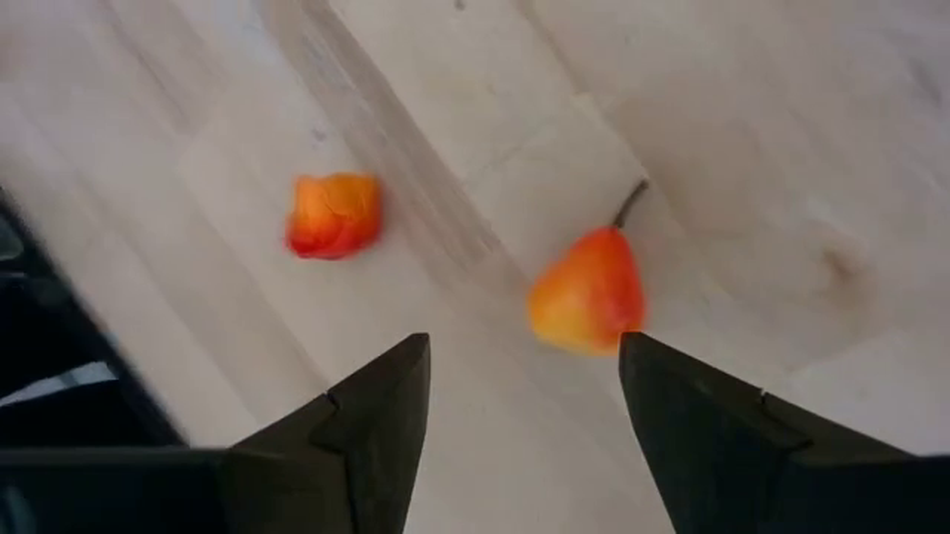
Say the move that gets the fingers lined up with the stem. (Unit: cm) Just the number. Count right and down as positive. (3.5, -3.0)
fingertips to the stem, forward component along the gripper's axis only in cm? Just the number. 3.7
